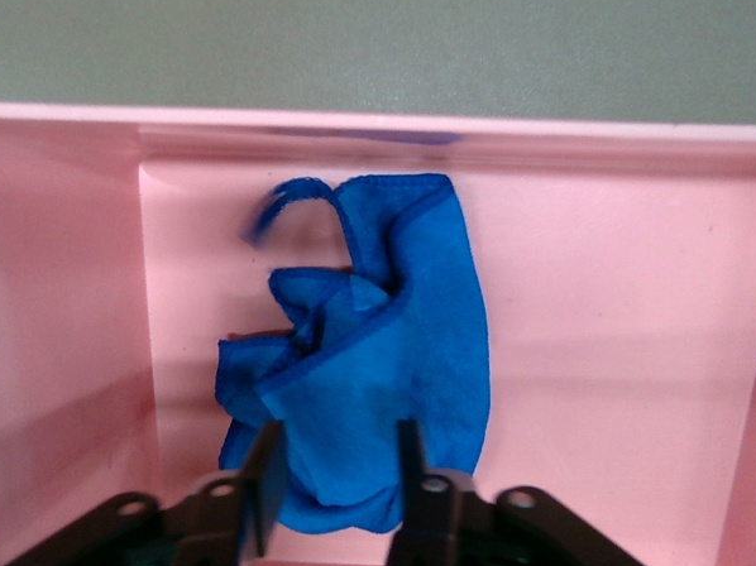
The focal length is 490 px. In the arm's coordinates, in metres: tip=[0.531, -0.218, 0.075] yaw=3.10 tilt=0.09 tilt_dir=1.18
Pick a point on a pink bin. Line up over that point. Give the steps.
Pink bin: pixel (623, 235)
Going straight down, the gripper lands at: (348, 392)
Error right in the image ≈ 0.128 m
Error up in the image ≈ 0.059 m
Image right, in the arm's axes = (cos(yaw), sin(yaw)) = (cos(3.10), sin(3.10)) = (-0.999, 0.042)
Image up, in the arm's axes = (-sin(yaw), cos(yaw)) = (-0.042, -0.999)
Move = error right × image right + error up × image up = 0.128 × (-0.999, 0.042) + 0.059 × (-0.042, -0.999) = (-0.130, -0.054) m
Target = tip + move = (0.531, -0.218) + (-0.130, -0.054) = (0.401, -0.272) m
Distance to move = √((-0.130)² + (-0.054)²) = 0.141 m
Lined up to begin with (within 0.02 m)? 0.141 ≥ 0.02, so no
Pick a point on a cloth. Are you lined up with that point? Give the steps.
Cloth: pixel (384, 348)
Going straight down, the gripper lands at: (348, 392)
Error right in the image ≈ 0.015 m
Error up in the image ≈ 0.019 m
Image right, in the arm's axes = (cos(yaw), sin(yaw)) = (cos(3.10), sin(3.10)) = (-0.999, 0.042)
Image up, in the arm's axes = (-sin(yaw), cos(yaw)) = (-0.042, -0.999)
Move = error right × image right + error up × image up = 0.015 × (-0.999, 0.042) + 0.019 × (-0.042, -0.999) = (-0.016, -0.018) m
Target = tip + move = (0.531, -0.218) + (-0.016, -0.018) = (0.515, -0.236) m
Distance to move = √((-0.016)² + (-0.018)²) = 0.024 m
Lined up (within 0.02 m)? 0.024 ≥ 0.02, so no
